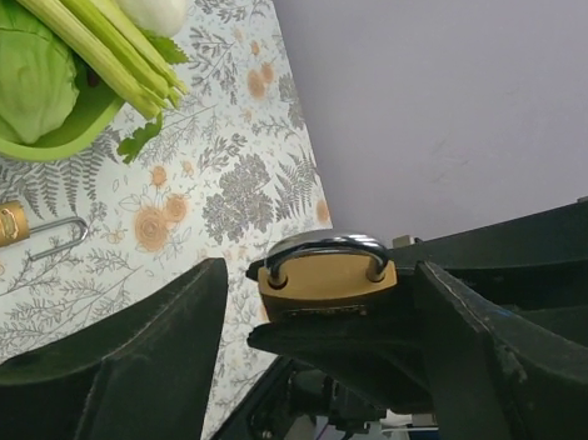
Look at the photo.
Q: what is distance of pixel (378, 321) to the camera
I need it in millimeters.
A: 142 millimetres
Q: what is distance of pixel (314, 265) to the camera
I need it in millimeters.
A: 142 millimetres
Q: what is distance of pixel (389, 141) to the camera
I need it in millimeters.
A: 776 millimetres
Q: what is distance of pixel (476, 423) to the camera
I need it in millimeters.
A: 91 millimetres
